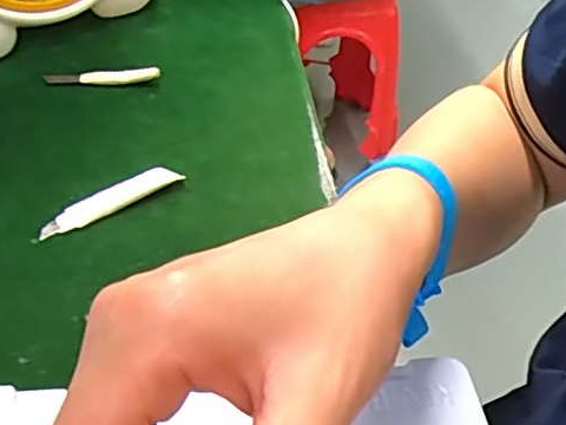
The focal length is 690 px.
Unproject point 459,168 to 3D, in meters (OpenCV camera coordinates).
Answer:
(0.090, -0.022, 0.351)

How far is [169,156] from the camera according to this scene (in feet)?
1.507

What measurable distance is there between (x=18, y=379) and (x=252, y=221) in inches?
6.36

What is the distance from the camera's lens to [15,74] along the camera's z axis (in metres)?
0.524

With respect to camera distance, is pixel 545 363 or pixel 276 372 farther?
pixel 545 363

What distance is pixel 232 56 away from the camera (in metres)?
0.567

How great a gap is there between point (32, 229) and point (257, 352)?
278 millimetres

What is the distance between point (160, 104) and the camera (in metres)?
0.509

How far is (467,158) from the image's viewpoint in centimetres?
35.2

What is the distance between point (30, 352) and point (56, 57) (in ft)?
0.938

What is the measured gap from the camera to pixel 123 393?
149 millimetres

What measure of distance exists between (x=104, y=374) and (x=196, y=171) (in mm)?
304

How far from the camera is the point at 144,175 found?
42.6 cm

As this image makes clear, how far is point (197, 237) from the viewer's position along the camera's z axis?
1.322ft

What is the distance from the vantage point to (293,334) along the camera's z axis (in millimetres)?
166

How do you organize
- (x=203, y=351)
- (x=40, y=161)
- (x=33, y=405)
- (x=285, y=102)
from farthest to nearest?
(x=285, y=102) > (x=40, y=161) > (x=33, y=405) > (x=203, y=351)

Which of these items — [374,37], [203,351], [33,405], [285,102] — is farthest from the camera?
[374,37]

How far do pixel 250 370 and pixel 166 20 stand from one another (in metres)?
0.501

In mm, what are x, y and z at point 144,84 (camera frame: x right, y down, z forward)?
(-105, -97, 521)

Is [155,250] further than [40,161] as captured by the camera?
No

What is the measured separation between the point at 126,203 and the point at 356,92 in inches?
61.06

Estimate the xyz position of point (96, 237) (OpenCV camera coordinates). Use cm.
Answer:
(-10.8, 1.5, 39.7)

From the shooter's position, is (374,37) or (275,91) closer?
(275,91)
